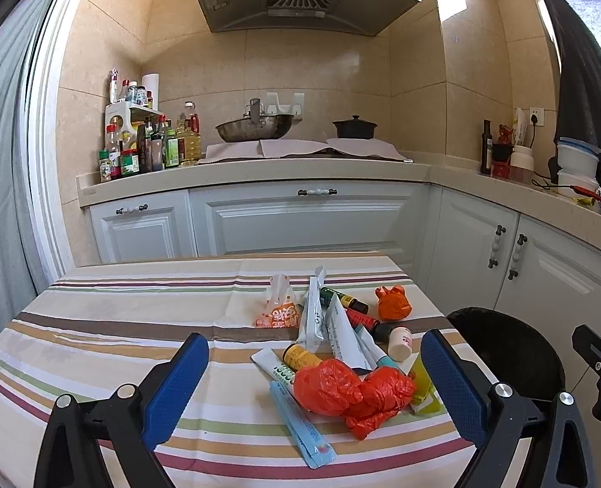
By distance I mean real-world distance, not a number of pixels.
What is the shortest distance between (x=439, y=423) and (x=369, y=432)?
0.220ft

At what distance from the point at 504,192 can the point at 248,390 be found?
66.6 cm

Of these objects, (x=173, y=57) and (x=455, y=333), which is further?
(x=173, y=57)

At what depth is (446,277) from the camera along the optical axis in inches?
30.85

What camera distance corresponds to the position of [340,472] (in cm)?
13.4

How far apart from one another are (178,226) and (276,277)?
56.0 centimetres

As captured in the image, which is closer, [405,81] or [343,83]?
[405,81]

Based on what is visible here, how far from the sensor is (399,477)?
122 mm

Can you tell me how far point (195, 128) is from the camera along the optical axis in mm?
962

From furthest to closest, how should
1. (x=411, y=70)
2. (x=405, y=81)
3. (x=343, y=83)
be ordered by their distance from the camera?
1. (x=343, y=83)
2. (x=405, y=81)
3. (x=411, y=70)

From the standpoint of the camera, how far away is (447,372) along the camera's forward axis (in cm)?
7.9

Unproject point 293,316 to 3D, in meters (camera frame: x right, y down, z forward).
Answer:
(-0.009, 0.090, 0.319)

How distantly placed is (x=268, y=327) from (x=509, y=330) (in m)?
0.470

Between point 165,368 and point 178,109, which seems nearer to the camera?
point 165,368

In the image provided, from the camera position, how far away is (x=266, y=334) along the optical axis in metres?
0.294

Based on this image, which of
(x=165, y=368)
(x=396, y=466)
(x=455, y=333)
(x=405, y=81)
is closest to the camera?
(x=165, y=368)

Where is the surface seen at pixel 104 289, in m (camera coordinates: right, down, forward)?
(-0.371, 0.077, 0.389)

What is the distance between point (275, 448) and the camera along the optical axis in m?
0.156

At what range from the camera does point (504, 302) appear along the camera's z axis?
520mm

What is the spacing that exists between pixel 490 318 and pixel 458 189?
0.423 meters

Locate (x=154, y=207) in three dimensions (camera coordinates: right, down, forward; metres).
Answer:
(-0.451, -0.120, 0.717)

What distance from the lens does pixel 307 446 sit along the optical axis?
0.154m

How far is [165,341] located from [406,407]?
27.6 centimetres
